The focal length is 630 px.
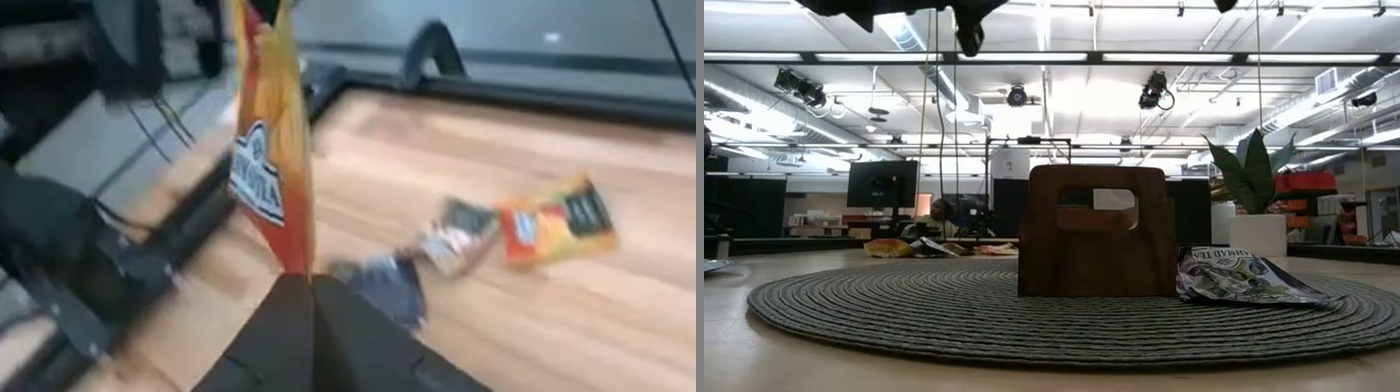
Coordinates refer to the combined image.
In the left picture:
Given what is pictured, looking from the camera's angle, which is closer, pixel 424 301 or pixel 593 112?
pixel 424 301

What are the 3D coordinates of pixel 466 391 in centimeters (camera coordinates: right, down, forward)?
(1.2, 2.0, 6.9)

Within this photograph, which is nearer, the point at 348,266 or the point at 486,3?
the point at 348,266

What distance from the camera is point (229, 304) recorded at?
59.5 cm

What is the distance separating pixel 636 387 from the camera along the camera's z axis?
1.330ft

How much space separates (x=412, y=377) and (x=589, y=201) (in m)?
0.47

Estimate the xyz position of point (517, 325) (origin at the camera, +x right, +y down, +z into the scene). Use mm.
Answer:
(116, 90, 466)

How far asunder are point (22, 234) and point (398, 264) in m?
0.33

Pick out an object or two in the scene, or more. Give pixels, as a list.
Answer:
- orange sachet (289,266)

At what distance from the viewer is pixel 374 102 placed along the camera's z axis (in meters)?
0.73

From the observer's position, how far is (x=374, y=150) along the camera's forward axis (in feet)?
2.20

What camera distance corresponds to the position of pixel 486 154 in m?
0.60

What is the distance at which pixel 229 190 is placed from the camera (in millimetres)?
699

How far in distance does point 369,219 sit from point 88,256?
275mm

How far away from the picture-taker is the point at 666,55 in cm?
189.8

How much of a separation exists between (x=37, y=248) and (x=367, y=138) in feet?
1.16

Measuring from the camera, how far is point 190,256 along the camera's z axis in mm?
667

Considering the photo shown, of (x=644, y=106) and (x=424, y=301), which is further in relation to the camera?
(x=644, y=106)
